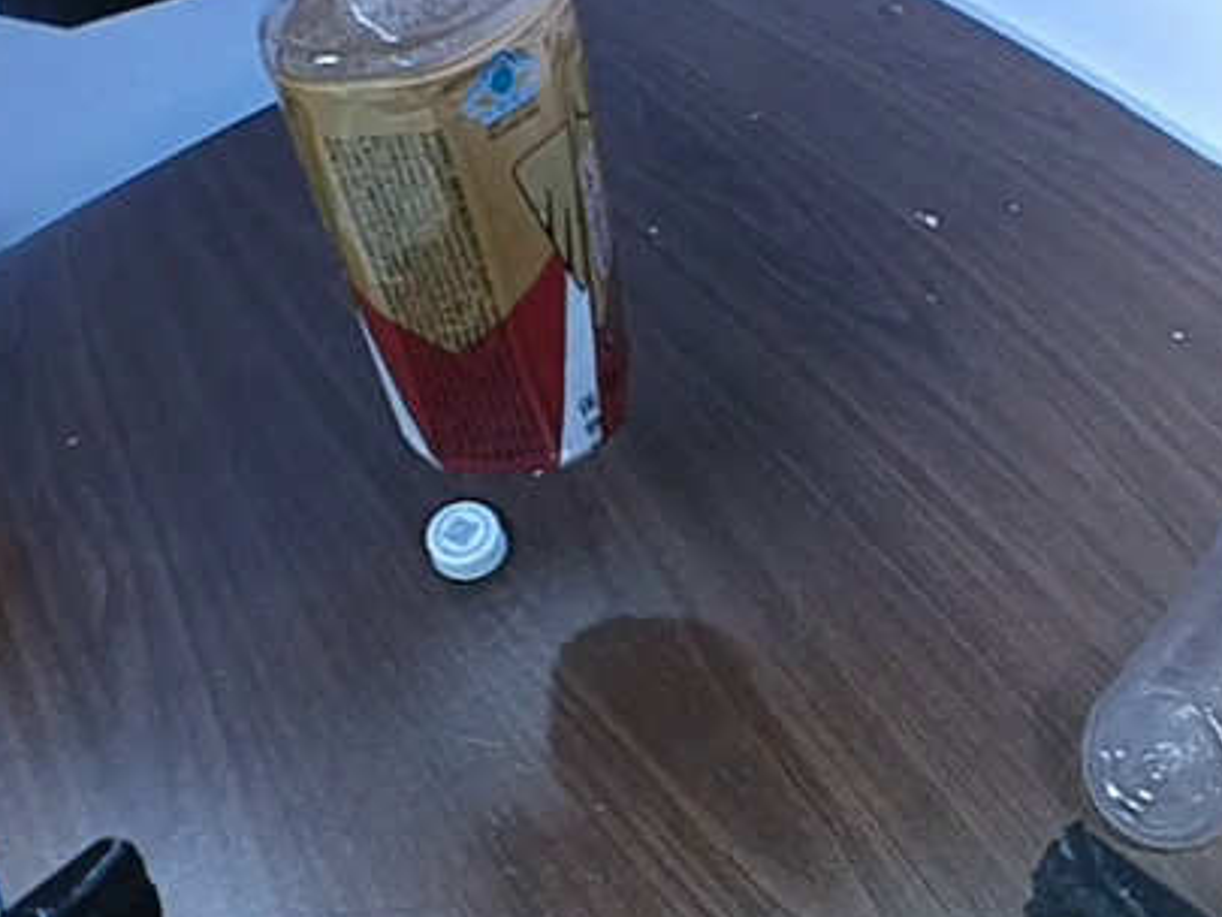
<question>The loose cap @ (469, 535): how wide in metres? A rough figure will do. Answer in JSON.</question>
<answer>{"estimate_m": 0.03}</answer>
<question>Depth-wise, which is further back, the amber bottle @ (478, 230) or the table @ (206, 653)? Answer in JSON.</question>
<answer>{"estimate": "table"}</answer>
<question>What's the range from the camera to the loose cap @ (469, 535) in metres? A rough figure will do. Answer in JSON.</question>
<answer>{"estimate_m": 0.40}</answer>
